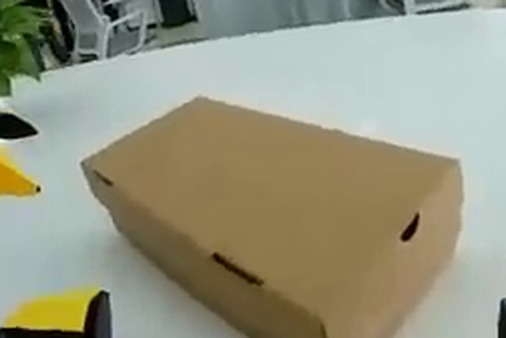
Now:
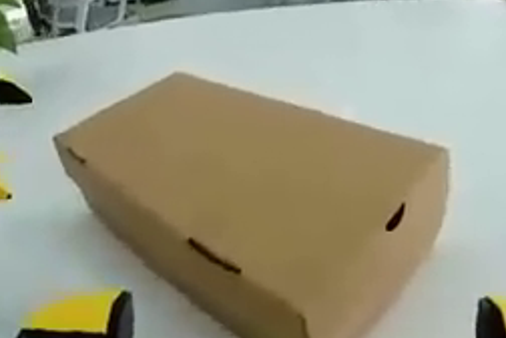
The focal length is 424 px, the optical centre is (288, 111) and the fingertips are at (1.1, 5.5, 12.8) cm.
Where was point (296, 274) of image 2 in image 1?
[315, 283]
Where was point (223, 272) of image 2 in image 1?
[246, 284]
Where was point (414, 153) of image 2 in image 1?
[427, 166]
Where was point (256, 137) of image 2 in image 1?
[276, 157]
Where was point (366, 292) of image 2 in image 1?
[386, 299]
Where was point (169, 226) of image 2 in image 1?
[194, 243]
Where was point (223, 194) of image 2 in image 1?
[246, 211]
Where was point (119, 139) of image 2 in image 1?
[145, 163]
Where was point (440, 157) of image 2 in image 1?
[453, 169]
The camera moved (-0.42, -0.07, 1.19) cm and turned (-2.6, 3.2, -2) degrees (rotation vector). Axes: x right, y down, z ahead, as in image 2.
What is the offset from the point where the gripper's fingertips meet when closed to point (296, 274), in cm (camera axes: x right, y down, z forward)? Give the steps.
In image 1: (315, 283)
Lens distortion: too large to triangulate
Estimated depth ≈ 18.8 cm
Right of the camera ≈ 0.4 cm
Down from the camera ≈ 7.6 cm
Offset = (right, down, depth) - fingertips = (0.4, 7.6, 18.8) - (1.1, 5.5, 12.8) = (-0.7, 2.1, 6.0) cm
Would the fingertips close on that exact spot? no
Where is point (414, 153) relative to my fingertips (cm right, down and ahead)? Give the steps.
In image 1: (427, 166)
Lens distortion: too large to triangulate
Estimated depth ≈ 26.5 cm
Right of the camera ≈ 8.1 cm
Down from the camera ≈ 2.7 cm
Offset = (right, down, depth) - fingertips = (8.1, 2.7, 26.5) - (1.1, 5.5, 12.8) = (7.0, -2.8, 13.7) cm
Would the fingertips close on that exact spot? no
